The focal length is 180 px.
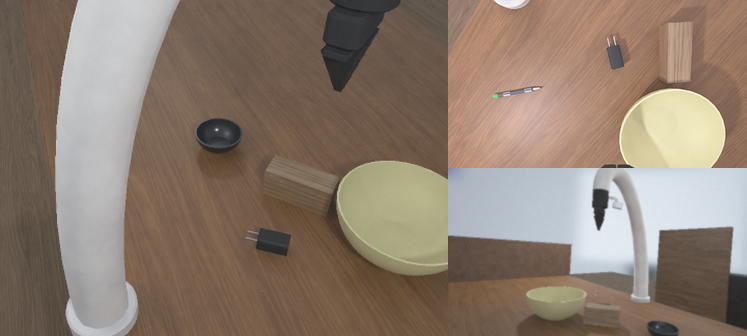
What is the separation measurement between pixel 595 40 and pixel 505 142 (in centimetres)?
32.7

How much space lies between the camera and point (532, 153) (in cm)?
44.4

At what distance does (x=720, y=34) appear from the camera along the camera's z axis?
0.37 m

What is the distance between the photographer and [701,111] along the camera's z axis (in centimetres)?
37.0

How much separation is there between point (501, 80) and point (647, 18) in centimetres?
34.7

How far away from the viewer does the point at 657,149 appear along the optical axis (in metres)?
0.42

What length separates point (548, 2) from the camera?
0.37 m

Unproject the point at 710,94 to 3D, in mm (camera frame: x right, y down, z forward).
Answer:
(250, 23, 400)

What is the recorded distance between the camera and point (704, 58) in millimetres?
385

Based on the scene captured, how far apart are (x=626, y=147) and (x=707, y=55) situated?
260 millimetres

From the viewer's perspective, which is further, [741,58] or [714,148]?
[741,58]

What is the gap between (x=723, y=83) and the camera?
1.292 feet

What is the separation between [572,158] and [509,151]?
15.7cm

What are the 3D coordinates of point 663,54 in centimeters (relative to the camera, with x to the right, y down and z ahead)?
(13.1, -5.8, 35.8)

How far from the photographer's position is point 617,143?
0.43 metres

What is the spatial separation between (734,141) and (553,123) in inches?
16.71

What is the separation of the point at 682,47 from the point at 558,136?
0.33 m

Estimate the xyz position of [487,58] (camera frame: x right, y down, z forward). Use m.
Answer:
(-0.244, -0.058, 0.400)

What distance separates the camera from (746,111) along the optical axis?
405mm
